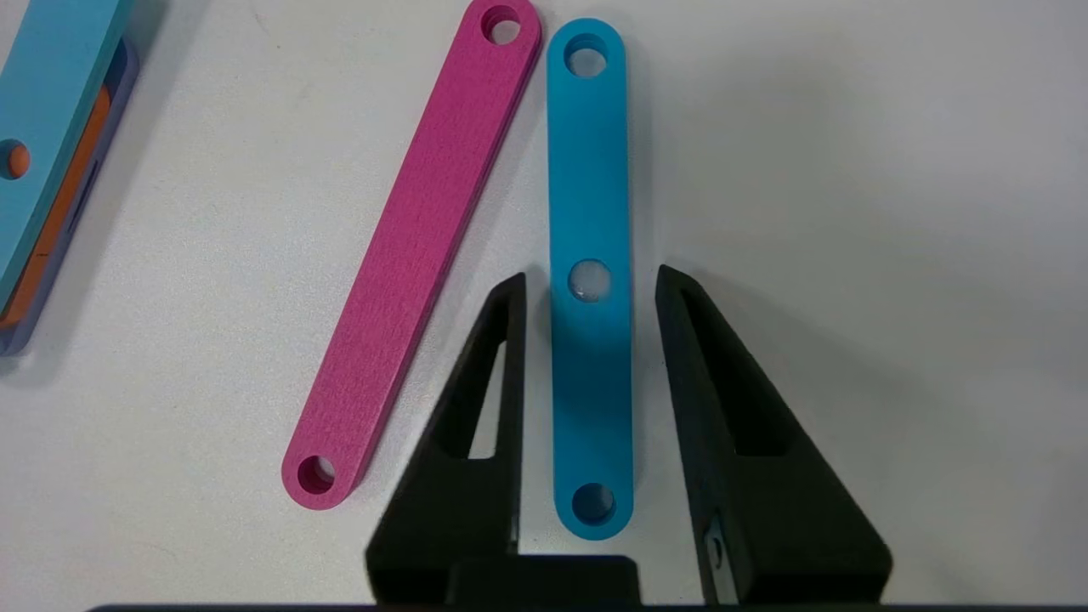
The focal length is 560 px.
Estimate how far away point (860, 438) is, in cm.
12.7
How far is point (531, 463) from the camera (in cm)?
13.2
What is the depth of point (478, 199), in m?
0.132
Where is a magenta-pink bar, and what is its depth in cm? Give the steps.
Position in the image: (485, 73)
Edge pixels: (373, 236), (448, 267)
Span in pixels = √((448 - 373)² + (267 - 236)²) = 81 px
Real span ≈ 1.9 cm
Distance = focal length × real span / span in pixels = 560 × 1.9 / 81 = 13.1 cm
